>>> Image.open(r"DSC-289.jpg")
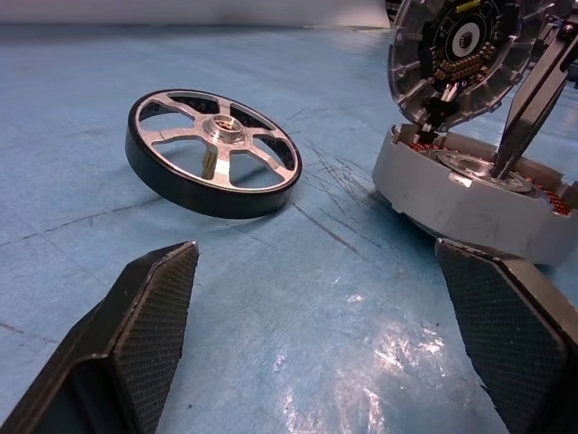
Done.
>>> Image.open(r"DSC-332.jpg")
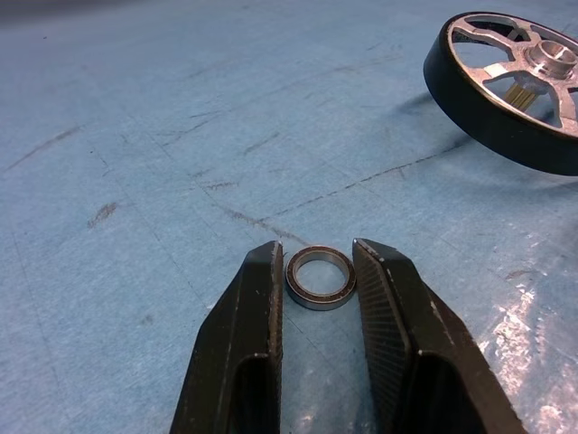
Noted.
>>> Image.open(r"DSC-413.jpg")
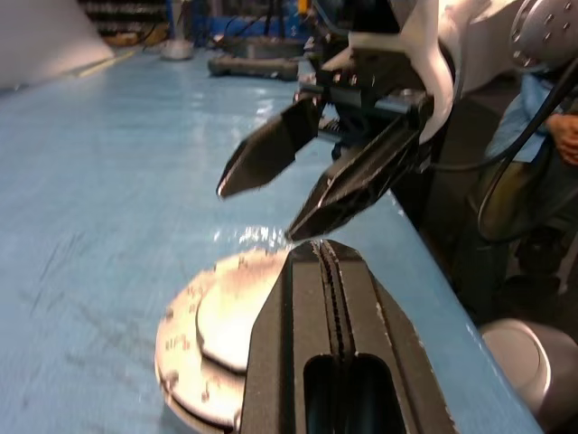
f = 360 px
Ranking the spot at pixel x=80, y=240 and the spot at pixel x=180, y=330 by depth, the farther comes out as the spot at pixel x=80, y=240.
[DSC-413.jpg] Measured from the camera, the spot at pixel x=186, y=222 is 26.7 cm away.
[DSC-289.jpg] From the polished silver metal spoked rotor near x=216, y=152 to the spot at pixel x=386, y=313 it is 9.9 cm.
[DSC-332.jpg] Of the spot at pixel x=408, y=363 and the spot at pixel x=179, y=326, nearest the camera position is the spot at pixel x=408, y=363.
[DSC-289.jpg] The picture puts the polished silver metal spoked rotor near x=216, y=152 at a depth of 16.0 cm.
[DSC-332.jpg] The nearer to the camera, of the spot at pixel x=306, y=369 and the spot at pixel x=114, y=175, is the spot at pixel x=306, y=369.
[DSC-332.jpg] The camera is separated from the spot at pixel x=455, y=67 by 12.7 cm.
